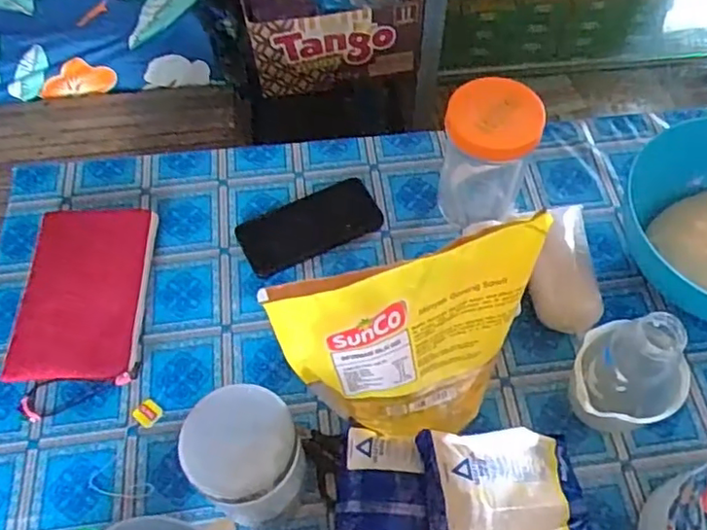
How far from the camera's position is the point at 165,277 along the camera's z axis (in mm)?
697

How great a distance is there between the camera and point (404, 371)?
47.3cm

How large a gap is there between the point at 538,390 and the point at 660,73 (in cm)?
113.8

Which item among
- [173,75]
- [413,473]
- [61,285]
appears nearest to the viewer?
[413,473]

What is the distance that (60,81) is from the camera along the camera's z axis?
3.830ft

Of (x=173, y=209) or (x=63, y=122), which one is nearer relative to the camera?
(x=173, y=209)

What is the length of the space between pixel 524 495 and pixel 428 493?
8.1 centimetres

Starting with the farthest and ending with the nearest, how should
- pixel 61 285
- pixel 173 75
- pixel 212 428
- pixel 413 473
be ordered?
pixel 173 75
pixel 61 285
pixel 413 473
pixel 212 428

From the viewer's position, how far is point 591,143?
78.9 cm

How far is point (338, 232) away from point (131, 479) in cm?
33.8

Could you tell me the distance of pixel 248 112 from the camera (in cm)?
123.2

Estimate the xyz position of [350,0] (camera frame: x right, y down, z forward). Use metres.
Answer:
(-0.005, -0.453, 1.074)

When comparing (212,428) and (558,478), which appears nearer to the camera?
(212,428)

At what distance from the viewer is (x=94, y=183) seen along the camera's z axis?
29.62 inches

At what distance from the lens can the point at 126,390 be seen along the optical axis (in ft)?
2.049

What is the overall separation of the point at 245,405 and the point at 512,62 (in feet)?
4.032

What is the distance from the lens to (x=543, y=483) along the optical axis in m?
0.530

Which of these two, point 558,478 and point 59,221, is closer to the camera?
point 558,478

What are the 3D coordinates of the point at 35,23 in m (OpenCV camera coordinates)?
(-0.597, -0.453, 1.193)

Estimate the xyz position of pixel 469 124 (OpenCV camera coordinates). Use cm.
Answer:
(11.5, -13.9, 61.7)

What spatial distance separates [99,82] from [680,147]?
988 mm

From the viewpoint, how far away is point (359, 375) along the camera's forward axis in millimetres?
467

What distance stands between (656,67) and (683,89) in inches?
3.27
